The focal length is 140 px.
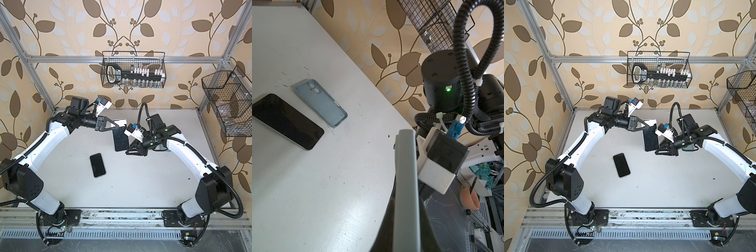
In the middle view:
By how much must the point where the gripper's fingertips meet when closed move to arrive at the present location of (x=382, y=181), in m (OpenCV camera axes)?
(0.001, 0.126, 0.398)

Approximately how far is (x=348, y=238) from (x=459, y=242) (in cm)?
56.3

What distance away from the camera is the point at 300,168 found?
372mm

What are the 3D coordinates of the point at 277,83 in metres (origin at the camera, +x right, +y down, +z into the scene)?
(-0.255, -0.104, 0.431)

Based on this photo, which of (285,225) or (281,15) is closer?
(285,225)

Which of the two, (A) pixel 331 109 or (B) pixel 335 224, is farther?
(A) pixel 331 109

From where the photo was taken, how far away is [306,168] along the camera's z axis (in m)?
0.379

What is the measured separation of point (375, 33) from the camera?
2.088ft

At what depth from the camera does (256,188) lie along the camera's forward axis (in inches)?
12.55

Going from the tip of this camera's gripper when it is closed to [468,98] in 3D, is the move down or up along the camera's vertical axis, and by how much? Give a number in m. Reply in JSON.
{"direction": "up", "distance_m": 0.075}

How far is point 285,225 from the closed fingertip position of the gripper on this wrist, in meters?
0.322

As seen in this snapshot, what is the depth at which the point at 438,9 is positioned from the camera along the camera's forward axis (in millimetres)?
454

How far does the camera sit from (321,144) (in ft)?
1.396

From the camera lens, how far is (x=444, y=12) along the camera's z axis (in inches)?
18.02

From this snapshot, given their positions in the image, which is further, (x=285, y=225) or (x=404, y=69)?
(x=404, y=69)

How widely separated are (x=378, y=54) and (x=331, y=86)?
0.288 meters

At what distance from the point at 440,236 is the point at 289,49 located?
0.827 metres

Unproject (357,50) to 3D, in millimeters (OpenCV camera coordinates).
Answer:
(-93, -341, 712)

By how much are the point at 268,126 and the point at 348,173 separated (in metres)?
0.215

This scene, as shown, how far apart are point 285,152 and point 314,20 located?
1.722ft

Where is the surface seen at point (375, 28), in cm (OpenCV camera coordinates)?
(-0.4, -39.7, 62.4)

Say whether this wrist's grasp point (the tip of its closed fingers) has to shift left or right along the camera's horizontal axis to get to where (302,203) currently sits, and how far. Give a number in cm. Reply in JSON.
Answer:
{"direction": "left", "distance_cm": 17.7}

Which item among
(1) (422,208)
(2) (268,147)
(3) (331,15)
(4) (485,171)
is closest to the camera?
(1) (422,208)

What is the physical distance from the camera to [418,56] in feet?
2.007

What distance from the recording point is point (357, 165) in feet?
1.517

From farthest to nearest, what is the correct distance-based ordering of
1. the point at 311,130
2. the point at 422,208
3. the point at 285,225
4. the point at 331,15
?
the point at 331,15, the point at 311,130, the point at 285,225, the point at 422,208

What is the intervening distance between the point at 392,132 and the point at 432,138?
50.7 cm
